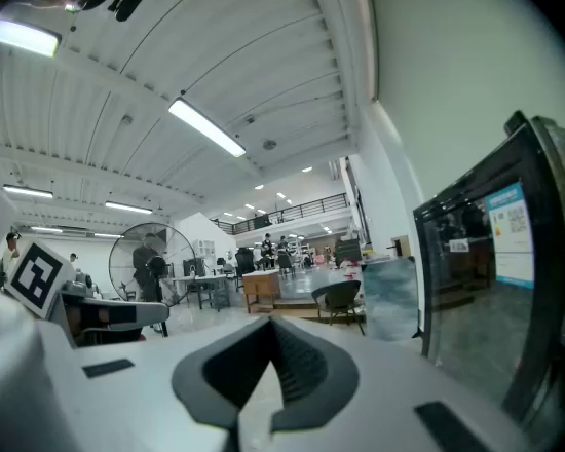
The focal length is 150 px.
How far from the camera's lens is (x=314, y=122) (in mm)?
2195

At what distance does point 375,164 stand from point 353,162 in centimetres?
167.1

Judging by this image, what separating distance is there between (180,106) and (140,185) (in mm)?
2413

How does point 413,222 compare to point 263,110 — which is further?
point 263,110

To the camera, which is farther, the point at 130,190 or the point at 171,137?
the point at 130,190

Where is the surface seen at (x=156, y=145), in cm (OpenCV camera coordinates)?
(-189.0, -128.0, 181.8)

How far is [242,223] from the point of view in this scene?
5.412m

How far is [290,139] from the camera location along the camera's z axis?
250.1 cm

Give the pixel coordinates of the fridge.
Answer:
[501,279]

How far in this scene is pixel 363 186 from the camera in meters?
3.049

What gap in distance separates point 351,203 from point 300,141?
326.6 cm

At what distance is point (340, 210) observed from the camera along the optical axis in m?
5.104

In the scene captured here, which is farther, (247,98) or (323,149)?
(323,149)

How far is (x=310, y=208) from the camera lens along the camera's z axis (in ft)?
17.705

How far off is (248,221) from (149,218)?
324.0cm

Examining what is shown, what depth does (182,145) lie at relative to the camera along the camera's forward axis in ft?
6.634

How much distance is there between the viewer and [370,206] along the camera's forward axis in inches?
113.10

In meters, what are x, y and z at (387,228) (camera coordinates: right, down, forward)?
(1.472, 0.017, 1.957)
